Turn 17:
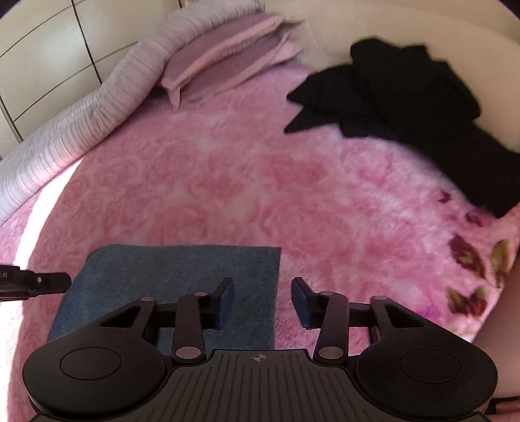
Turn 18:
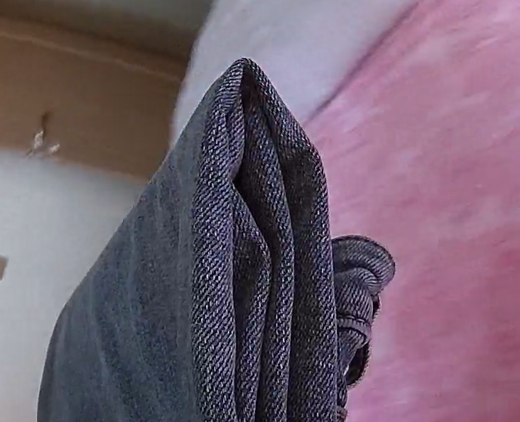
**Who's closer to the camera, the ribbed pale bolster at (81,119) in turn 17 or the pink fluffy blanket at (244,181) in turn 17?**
The pink fluffy blanket is nearer.

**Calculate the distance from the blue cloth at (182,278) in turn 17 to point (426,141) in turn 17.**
Roughly 37.5 cm.

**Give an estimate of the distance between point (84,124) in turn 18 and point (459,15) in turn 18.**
Somewhere around 178.0 cm.

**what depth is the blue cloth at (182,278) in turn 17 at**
Maybe 19.8 cm.

